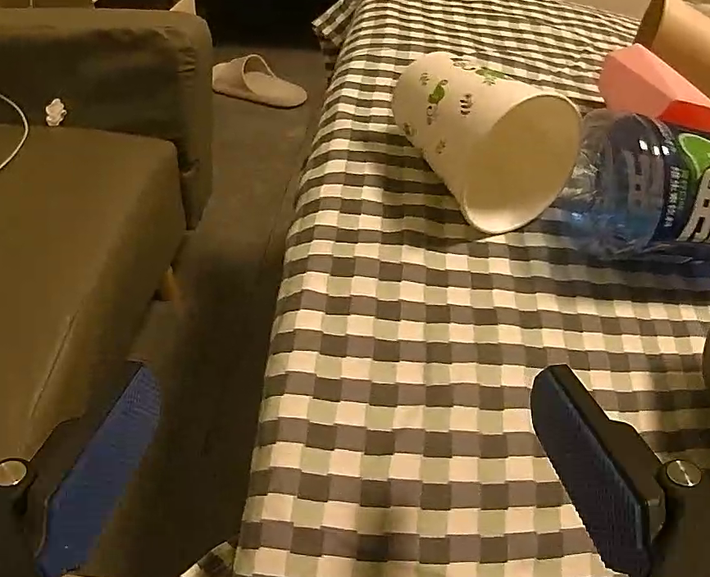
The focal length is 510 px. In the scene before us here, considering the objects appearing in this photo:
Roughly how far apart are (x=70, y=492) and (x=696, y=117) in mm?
302

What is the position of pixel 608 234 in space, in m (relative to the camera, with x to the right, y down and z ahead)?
(0.112, -0.021, 0.201)

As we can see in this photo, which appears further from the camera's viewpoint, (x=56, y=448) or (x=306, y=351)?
(x=306, y=351)

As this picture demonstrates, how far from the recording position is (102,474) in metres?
0.08

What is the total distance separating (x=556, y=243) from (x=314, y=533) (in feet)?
0.55

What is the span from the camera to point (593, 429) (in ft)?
0.28

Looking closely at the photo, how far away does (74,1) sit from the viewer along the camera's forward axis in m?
0.66

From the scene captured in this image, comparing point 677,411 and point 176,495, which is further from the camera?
point 176,495

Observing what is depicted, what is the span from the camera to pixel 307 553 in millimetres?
143

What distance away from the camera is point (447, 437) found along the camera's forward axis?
0.17 metres

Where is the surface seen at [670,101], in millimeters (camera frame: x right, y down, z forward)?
(171, -95, 219)

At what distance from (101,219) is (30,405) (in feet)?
0.74

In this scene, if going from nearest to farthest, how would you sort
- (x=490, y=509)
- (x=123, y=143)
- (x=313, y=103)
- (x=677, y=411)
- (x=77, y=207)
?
(x=490, y=509) < (x=677, y=411) < (x=77, y=207) < (x=123, y=143) < (x=313, y=103)

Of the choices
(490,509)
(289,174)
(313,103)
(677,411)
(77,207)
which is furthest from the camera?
(313,103)

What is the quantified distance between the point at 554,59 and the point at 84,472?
40.8 cm

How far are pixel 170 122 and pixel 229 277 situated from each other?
30.9 cm

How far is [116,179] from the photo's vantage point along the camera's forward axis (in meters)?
0.54

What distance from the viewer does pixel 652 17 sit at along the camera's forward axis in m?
0.32

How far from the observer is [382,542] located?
0.480 feet

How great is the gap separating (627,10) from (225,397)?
1294 mm

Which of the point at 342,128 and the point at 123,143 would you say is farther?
the point at 123,143

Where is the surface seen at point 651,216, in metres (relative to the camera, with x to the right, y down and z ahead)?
(0.123, -0.026, 0.182)

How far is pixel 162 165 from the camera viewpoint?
595 millimetres
